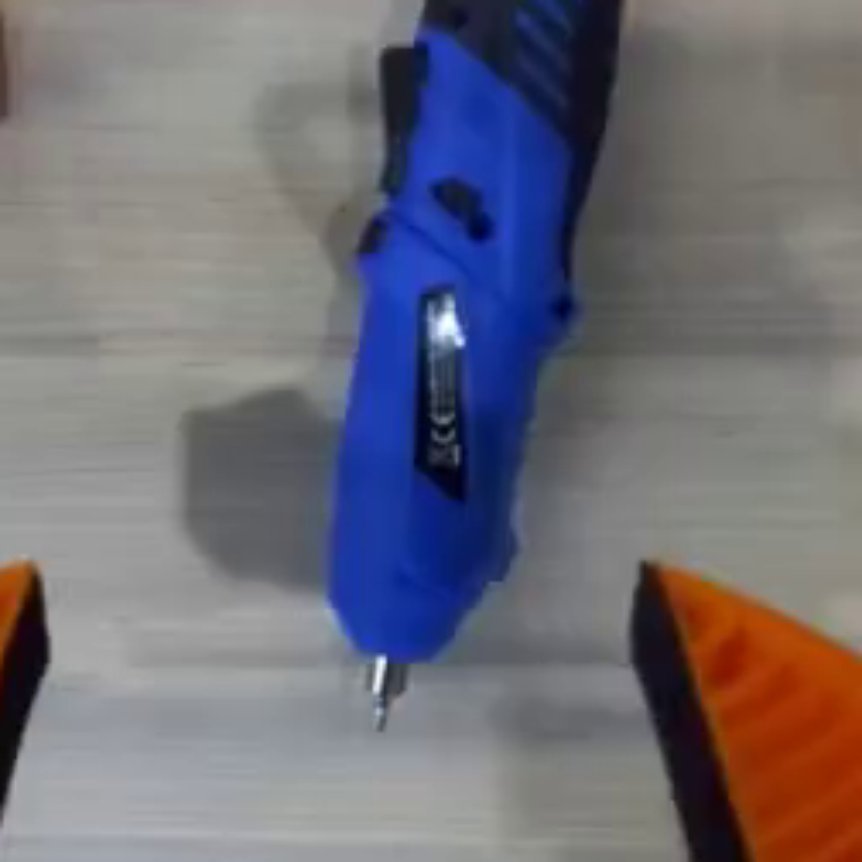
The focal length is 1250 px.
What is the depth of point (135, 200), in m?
0.332
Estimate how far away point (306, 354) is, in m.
0.341
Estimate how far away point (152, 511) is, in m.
0.355
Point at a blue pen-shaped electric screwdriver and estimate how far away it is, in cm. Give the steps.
Location: (497, 90)
Edge pixels: (365, 325), (556, 346)
Size in the image = √((556 - 365)² + (346 - 325)²) = 192 px
True size ≈ 4.7 cm
Depth = focal length · true size / size in the image = 1250 · 4.7 / 192 = 30.6 cm
